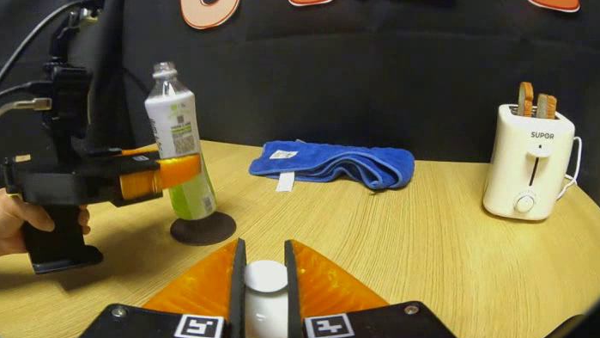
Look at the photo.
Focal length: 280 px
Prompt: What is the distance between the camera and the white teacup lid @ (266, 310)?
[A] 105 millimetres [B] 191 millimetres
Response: [A] 105 millimetres

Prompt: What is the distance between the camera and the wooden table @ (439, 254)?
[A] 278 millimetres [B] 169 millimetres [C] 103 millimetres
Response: [A] 278 millimetres

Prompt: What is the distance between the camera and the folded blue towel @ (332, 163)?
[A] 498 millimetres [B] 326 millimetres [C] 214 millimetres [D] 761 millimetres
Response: [A] 498 millimetres

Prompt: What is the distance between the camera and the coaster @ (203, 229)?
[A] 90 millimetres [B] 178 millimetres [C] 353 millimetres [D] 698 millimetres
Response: [C] 353 millimetres

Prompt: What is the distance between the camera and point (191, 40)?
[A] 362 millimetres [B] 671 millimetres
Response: [B] 671 millimetres

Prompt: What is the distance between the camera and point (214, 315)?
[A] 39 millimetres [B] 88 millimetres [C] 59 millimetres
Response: [B] 88 millimetres

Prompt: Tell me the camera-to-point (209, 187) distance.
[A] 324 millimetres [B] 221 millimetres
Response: [A] 324 millimetres

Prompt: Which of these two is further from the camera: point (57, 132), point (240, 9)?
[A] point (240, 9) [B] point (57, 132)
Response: [A] point (240, 9)

